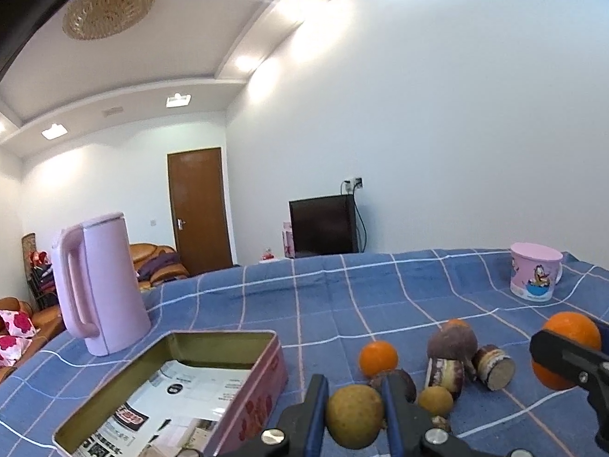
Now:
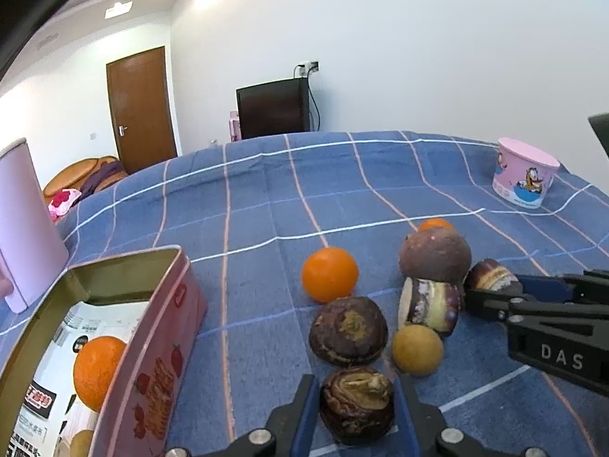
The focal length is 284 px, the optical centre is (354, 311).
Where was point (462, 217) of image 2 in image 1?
[479, 318]
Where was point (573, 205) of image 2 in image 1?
[579, 290]
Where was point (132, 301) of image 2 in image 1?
[222, 367]
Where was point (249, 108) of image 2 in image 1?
[301, 220]
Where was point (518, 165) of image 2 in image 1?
[528, 266]
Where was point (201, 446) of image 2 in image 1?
hidden
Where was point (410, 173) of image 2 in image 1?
[441, 286]
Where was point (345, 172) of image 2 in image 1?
[389, 287]
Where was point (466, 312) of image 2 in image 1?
[474, 382]
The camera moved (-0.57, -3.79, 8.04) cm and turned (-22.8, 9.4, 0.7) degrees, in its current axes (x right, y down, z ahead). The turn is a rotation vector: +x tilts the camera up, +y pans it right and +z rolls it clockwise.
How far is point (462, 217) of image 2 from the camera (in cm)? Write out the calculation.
Match in image 1: (479, 318)
Lens distortion: too large to triangulate
Depth by eye ≈ 28.4 cm
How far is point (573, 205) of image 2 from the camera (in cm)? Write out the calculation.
Match in image 1: (579, 290)
Lens distortion: too large to triangulate
Depth by eye ≈ 32.4 cm
